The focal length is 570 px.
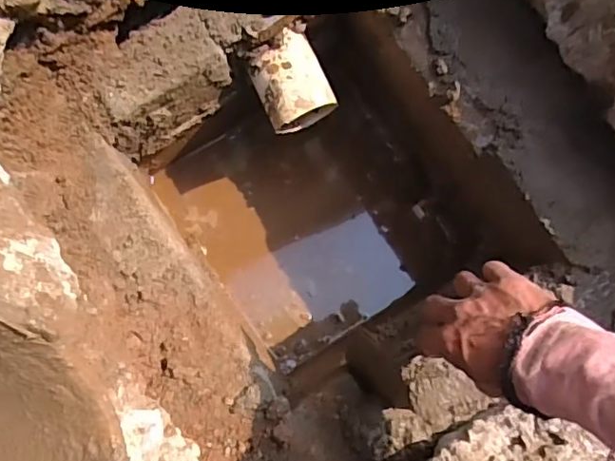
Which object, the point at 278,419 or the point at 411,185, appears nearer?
the point at 278,419

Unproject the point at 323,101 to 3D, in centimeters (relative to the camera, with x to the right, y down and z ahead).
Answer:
(2.0, -16.4, 71.9)

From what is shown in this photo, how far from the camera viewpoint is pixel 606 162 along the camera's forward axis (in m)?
0.610

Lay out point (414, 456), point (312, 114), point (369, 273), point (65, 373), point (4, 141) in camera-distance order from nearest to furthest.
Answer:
point (65, 373)
point (414, 456)
point (4, 141)
point (312, 114)
point (369, 273)

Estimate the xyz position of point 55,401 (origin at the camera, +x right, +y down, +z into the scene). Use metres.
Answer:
(-0.169, 0.115, 0.373)

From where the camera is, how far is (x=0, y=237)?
0.484m

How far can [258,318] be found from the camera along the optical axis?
0.911 metres

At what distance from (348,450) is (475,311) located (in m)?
0.262

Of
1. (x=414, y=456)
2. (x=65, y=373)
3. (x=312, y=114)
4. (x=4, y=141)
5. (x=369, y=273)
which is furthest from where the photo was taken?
(x=369, y=273)

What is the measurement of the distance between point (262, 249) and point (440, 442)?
18.15 inches

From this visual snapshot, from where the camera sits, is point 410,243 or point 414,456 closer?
point 414,456

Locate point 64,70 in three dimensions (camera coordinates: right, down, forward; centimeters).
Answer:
(-27.4, -18.0, 62.9)

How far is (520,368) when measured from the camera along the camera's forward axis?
0.374 m

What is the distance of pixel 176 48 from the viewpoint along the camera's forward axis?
643 millimetres

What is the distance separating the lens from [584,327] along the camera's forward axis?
365 mm

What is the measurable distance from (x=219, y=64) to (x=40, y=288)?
33.9 centimetres

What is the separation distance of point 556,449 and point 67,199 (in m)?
0.557

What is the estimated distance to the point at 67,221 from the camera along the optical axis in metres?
0.622

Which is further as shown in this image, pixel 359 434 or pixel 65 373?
pixel 359 434

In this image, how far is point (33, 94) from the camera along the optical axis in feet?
2.044

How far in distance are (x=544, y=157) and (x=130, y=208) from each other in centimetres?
45.5

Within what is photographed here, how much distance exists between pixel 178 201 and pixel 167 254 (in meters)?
0.326

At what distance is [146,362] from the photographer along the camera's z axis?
0.599m
